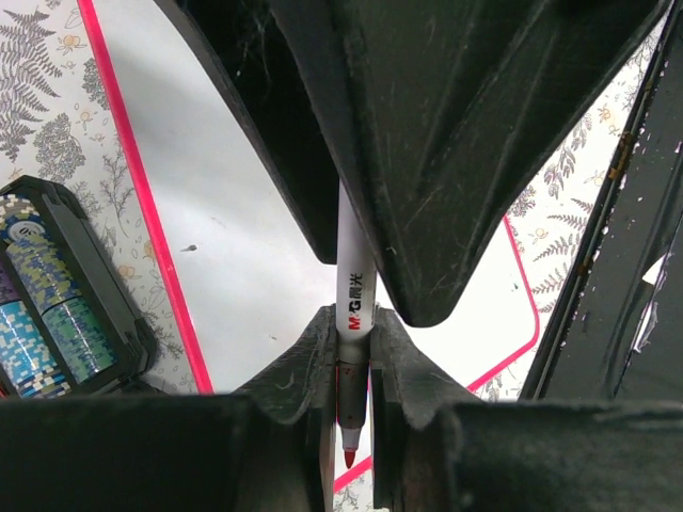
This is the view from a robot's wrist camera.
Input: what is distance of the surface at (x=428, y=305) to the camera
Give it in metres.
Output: 0.092 m
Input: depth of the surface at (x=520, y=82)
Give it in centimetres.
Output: 7.6 cm
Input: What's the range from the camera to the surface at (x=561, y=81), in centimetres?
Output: 7.6 cm
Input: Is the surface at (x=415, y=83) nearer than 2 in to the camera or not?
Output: no
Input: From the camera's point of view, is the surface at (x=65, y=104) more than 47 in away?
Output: no
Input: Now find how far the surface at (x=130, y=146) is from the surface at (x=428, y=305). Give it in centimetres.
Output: 18.4 cm
